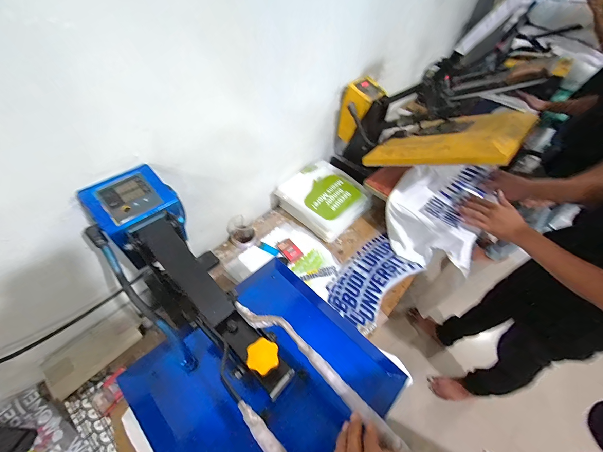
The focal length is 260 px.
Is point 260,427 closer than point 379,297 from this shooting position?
Yes

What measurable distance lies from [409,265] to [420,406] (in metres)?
0.926

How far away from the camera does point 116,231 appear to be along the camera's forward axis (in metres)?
0.451

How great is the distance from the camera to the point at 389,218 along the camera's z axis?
2.966ft

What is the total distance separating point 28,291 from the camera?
49.6 centimetres

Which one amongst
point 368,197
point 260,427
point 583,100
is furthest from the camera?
point 583,100

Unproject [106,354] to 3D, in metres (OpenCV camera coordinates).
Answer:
(-0.463, 0.304, 0.619)

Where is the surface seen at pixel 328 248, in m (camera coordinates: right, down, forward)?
(0.094, 0.078, 0.896)

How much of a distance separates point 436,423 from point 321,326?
4.095 feet

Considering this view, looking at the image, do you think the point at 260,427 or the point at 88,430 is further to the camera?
the point at 88,430

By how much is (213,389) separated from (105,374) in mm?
352

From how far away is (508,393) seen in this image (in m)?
1.236

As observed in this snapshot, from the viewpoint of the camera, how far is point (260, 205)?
909 millimetres

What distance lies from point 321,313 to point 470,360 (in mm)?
1374

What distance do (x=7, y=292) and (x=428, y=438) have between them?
64.44 inches

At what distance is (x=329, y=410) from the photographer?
38.6 cm

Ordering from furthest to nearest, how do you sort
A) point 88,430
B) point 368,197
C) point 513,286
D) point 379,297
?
point 513,286
point 368,197
point 379,297
point 88,430

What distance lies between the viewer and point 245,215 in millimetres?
884

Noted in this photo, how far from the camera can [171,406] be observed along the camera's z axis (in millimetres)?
422

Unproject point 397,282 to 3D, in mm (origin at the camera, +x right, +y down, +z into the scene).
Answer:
(305, 180, 826)

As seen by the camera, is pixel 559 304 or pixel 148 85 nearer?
pixel 148 85

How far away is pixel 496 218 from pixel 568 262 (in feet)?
0.596

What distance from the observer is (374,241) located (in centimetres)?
93.7
